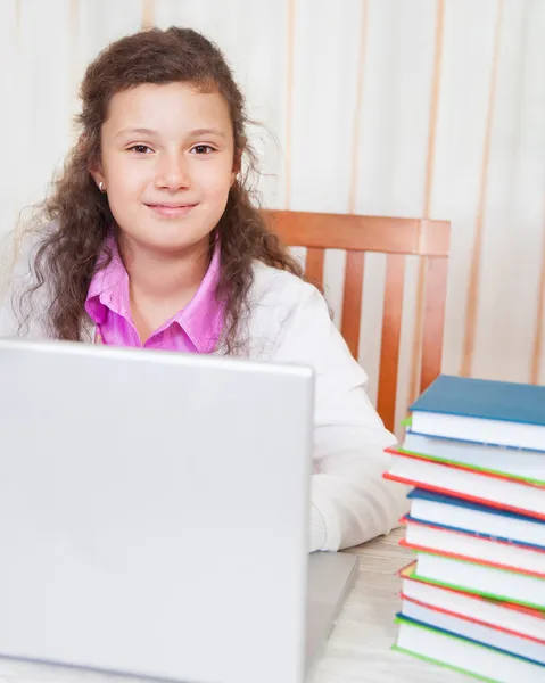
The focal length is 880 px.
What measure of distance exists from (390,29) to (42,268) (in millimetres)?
1304

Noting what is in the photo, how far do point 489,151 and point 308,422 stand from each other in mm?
1848

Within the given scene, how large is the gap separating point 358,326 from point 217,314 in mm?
312

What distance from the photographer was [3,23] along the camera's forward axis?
2.47 m

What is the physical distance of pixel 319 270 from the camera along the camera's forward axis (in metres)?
1.47

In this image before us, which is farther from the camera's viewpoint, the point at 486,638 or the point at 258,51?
the point at 258,51

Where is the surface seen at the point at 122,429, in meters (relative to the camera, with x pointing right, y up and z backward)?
(-0.09, -0.06, -0.56)

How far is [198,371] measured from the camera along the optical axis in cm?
53

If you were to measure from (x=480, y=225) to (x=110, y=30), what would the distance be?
1.13m

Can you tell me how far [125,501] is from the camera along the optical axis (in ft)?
1.86

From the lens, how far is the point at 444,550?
0.63 m

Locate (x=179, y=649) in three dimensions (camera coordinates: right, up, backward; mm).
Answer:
(-62, -206, -591)

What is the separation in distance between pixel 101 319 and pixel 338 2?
1.33 m

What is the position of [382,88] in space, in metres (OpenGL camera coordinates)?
(0.28, 0.65, -2.26)

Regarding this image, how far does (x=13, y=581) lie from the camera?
60cm

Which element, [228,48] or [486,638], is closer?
[486,638]

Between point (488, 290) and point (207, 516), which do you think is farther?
point (488, 290)

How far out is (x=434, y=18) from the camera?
7.23 feet

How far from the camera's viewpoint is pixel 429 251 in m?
1.39

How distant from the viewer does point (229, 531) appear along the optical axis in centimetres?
56

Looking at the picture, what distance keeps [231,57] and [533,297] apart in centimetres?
101
